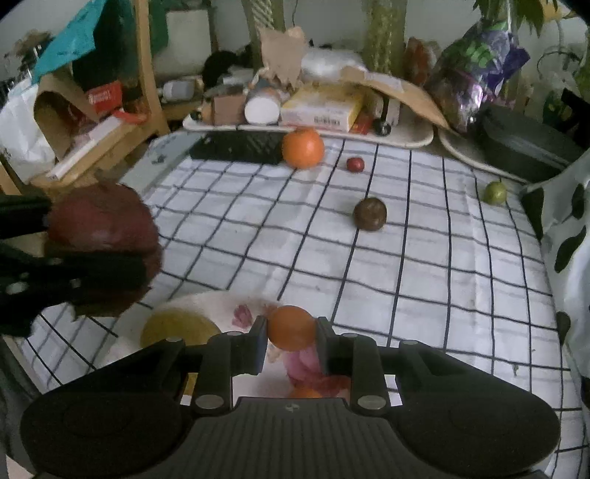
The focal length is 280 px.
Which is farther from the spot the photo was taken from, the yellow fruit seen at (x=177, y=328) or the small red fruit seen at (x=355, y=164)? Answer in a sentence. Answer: Of the yellow fruit seen at (x=177, y=328) and the small red fruit seen at (x=355, y=164), the more distant from the viewpoint is the small red fruit.
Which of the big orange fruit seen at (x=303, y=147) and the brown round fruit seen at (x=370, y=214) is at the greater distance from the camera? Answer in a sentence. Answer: Given the big orange fruit seen at (x=303, y=147) and the brown round fruit seen at (x=370, y=214), the farther one from the lens is the big orange fruit.
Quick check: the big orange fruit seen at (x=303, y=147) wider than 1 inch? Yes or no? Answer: Yes
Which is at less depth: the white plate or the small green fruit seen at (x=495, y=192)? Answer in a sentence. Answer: In this photo, of the white plate and the small green fruit seen at (x=495, y=192), the one closer to the camera is the white plate.
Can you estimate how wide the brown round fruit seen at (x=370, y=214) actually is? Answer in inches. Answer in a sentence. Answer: In reality, the brown round fruit seen at (x=370, y=214) is 1.3 inches wide.
